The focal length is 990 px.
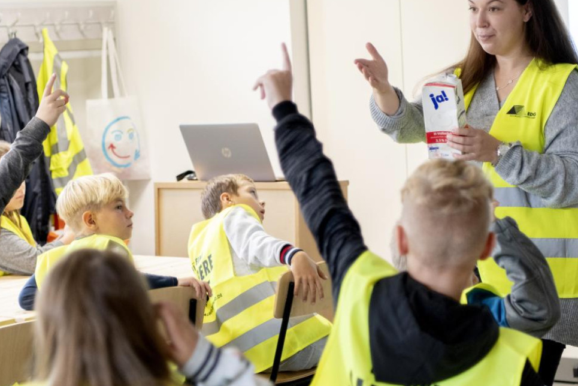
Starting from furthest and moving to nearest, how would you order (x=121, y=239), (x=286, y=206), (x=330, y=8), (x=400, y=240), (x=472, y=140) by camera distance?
(x=330, y=8), (x=286, y=206), (x=121, y=239), (x=472, y=140), (x=400, y=240)

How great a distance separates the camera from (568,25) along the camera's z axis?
4.17 metres

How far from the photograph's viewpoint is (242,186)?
3.28 metres

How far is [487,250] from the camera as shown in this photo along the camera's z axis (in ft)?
5.04

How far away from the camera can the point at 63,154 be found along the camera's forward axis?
5.10 m

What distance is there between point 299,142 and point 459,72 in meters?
0.87

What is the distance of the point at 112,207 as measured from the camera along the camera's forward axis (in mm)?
2830

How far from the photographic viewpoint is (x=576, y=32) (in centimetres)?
418

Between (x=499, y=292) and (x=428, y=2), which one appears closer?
(x=499, y=292)

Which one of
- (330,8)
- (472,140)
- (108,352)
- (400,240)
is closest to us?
(108,352)

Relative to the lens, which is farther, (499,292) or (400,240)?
(499,292)

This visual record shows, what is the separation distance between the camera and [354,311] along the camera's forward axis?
147 cm

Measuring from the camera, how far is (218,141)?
4.37 meters

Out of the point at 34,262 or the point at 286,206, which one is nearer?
the point at 34,262

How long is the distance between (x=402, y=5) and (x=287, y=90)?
3478 millimetres

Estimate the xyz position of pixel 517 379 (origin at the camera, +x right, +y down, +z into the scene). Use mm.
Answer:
(323, 264, 1413)

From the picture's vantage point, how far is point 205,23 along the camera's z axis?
5447 millimetres

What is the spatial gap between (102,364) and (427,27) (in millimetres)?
4025

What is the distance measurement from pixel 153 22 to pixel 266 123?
908mm

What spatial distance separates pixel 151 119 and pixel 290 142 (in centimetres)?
413

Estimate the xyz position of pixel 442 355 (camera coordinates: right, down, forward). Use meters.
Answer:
(0.22, 0.23, 1.40)

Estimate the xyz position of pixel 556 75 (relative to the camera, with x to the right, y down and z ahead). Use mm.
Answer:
(586, -257, 2180)

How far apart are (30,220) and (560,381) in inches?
104
